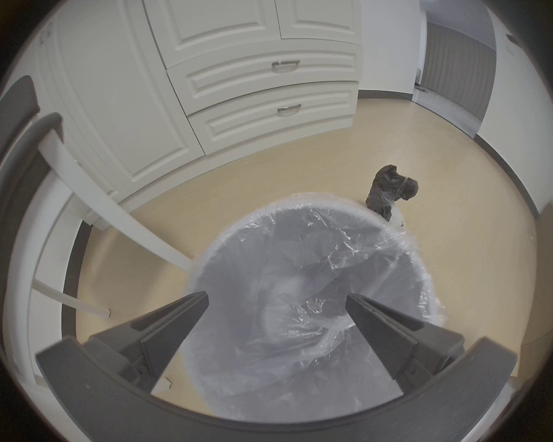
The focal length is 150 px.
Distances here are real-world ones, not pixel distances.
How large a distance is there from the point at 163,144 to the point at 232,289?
0.618m

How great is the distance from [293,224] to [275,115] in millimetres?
601

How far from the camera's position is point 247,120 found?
536 millimetres

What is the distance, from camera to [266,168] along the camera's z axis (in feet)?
1.956

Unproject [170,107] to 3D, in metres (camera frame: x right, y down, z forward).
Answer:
(-0.365, -0.395, 0.376)

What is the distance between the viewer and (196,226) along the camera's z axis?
0.477m

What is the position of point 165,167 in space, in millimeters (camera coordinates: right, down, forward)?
(-471, -229, 532)

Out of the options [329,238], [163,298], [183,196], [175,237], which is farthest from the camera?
[183,196]

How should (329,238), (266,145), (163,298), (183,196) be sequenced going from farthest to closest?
(266,145) > (183,196) > (163,298) > (329,238)

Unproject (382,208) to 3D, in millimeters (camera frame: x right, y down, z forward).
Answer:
(245, -29, 307)

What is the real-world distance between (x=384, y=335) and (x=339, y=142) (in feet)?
2.573

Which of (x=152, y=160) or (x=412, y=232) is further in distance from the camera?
(x=152, y=160)

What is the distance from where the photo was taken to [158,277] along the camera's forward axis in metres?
0.384

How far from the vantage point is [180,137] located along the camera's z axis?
474 millimetres

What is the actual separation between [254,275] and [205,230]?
34.7cm

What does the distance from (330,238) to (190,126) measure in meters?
0.618

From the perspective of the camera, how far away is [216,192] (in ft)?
1.835

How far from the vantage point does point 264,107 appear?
1.696 feet

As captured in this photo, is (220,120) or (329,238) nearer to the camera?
(329,238)

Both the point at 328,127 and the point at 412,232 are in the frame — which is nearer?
the point at 412,232

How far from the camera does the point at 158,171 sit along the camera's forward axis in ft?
1.738

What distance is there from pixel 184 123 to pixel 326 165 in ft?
1.861

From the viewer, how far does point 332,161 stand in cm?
56.8
